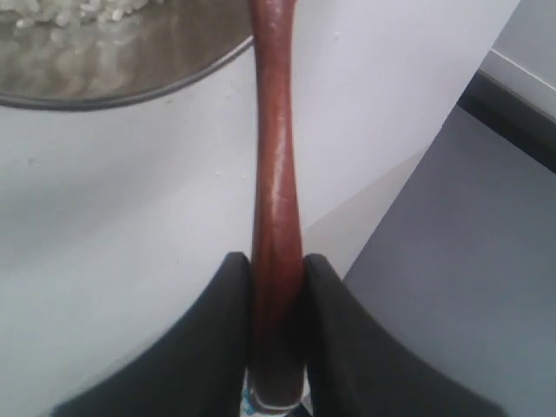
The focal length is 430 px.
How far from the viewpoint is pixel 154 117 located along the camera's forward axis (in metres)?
0.233

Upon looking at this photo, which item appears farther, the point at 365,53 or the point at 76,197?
the point at 365,53

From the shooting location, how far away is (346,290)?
9.6 centimetres

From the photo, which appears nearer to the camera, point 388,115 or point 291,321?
point 291,321

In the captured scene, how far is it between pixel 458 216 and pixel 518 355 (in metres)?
0.384

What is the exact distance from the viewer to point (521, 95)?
3.279 feet

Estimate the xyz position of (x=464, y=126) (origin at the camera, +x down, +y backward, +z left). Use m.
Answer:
(-0.157, -1.079, -0.469)

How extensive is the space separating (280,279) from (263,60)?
2.08 inches

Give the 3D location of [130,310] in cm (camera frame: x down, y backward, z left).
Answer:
(10.1, -35.8, 12.1)

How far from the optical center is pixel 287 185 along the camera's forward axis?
0.104m

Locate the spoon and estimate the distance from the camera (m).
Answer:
[276, 199], 0.103 m

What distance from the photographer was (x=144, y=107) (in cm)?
22.4

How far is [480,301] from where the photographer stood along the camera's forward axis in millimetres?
1143

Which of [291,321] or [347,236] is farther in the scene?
[347,236]

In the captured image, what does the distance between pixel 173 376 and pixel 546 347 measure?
4.114 feet

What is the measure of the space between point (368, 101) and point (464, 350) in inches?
41.67

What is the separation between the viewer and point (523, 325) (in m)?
1.083

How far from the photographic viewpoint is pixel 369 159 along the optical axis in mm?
536
